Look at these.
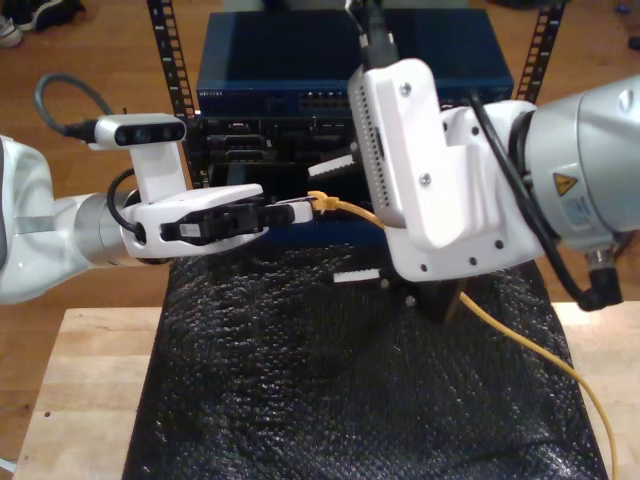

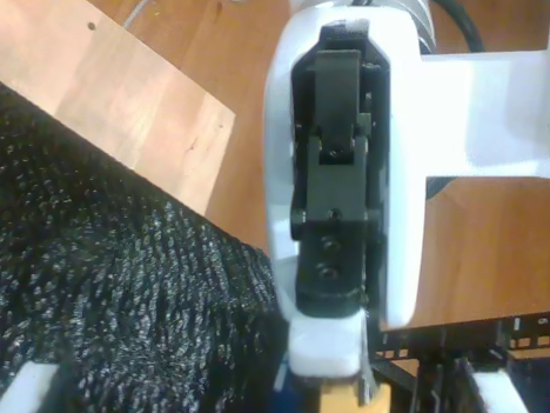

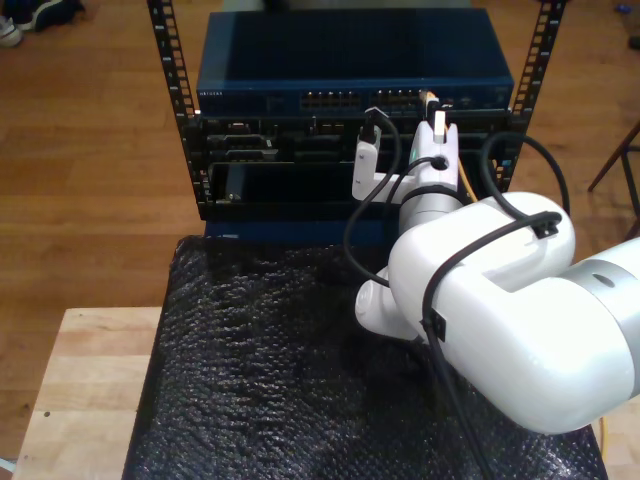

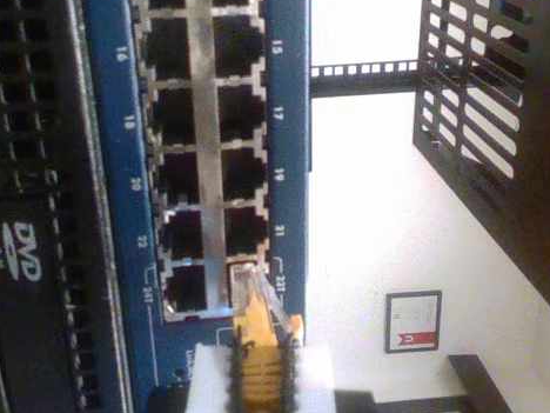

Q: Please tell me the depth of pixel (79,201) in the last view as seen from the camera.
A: The camera is 14.3 centimeters from pixel (79,201) in the last view.
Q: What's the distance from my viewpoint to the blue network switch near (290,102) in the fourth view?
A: Its depth is about 15.2 centimeters.
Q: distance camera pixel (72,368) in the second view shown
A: 51.7 centimeters.
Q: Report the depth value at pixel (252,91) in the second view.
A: Approximately 209.4 centimeters.
